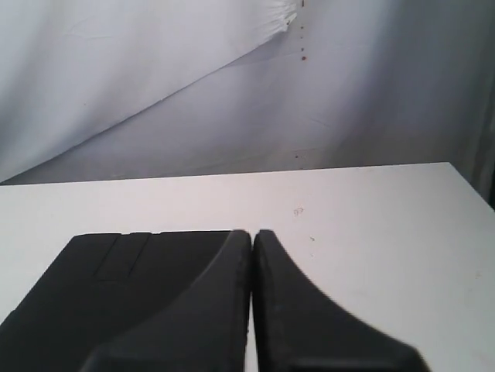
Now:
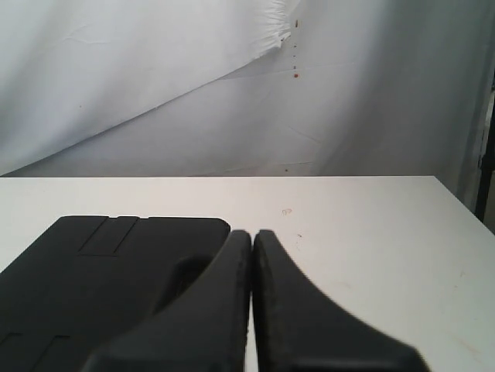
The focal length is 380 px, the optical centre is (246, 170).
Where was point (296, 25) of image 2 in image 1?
[302, 5]
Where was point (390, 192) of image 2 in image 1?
[406, 184]
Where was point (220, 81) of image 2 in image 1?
[224, 70]
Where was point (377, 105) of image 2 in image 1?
[389, 85]
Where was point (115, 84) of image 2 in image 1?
[118, 80]
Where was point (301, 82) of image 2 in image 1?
[309, 65]
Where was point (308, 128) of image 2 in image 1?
[318, 112]
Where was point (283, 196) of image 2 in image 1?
[295, 194]
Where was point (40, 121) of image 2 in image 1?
[46, 121]
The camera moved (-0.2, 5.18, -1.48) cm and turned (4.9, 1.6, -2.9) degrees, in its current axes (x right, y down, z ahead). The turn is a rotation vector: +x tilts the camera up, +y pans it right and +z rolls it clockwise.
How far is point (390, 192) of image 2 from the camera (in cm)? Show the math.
Match in image 1: (406, 184)
Lens distortion: small
With the camera's turn undone = (406, 184) rotated by (-4.9, -1.6, 2.9) degrees = (393, 224)
Shift in y = 224 - 192 = 32 px
Pixels from centre = 224 - 170 = 54 px
Depth = (focal length × move down - pixels from centre × move ahead) / shift = (380 × 5.18 - 54 × (-1.48)) / 32 = (1968.4 - (-79.92)) / 32 = 2048.32 / 32 = 64.0 cm
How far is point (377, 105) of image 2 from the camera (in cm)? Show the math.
Match in image 1: (389, 85)
Lens distortion: small
With the camera's turn undone = (389, 85) rotated by (-4.9, -1.6, 2.9) degrees = (378, 126)
Shift in y = 126 - 105 = 21 px
Pixels from centre = 126 - 170 = -44 px
Depth = (focal length × move down - pixels from centre × move ahead) / shift = (380 × 5.18 - (-44) × (-1.48)) / 21 = (1968.4 - 65.12) / 21 = 1903.28 / 21 = 90.6 cm
